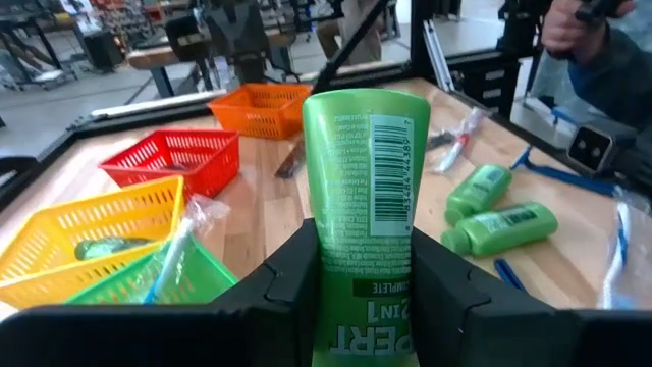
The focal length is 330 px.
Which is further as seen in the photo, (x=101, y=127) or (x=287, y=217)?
(x=101, y=127)

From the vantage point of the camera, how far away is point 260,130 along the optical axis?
641 millimetres

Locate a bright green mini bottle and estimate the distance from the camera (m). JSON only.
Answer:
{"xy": [364, 194], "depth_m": 0.081}

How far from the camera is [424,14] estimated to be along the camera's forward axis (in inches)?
30.74

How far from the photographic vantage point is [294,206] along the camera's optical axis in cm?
45.5

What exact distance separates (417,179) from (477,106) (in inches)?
25.18

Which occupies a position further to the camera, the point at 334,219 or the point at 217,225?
the point at 217,225

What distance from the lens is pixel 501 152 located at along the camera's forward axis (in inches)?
19.75

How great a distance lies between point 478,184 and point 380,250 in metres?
0.352

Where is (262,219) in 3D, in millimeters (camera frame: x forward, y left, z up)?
(440, 88, -44)

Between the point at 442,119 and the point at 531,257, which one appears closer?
the point at 531,257

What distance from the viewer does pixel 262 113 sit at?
61.1 cm

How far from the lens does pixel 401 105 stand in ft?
0.279

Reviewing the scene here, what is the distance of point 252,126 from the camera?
0.645 meters

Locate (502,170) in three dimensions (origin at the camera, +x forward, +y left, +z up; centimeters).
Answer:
(40.8, -21.7, 2.0)

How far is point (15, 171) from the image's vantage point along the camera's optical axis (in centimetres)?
62.7

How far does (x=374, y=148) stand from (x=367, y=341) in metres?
0.047

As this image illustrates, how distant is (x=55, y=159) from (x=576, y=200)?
948 millimetres
